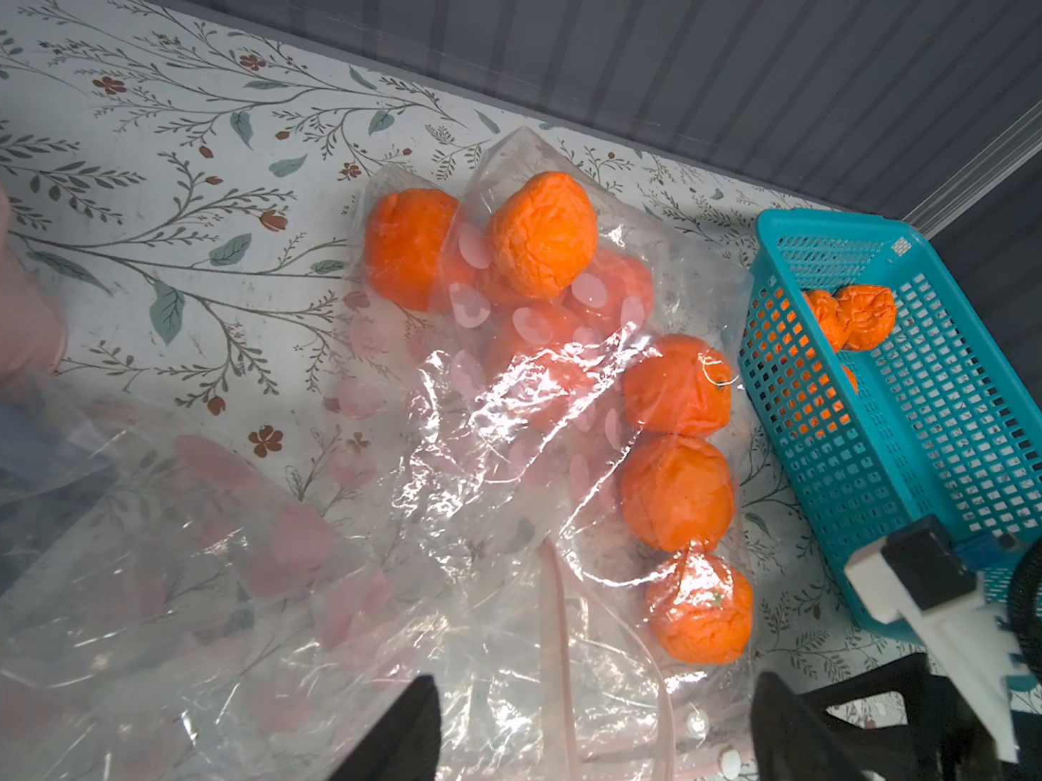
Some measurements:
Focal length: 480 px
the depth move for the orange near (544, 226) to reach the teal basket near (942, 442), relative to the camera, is farther
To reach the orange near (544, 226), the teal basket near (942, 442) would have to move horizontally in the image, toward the left.
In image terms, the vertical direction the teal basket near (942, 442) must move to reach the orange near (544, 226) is up.
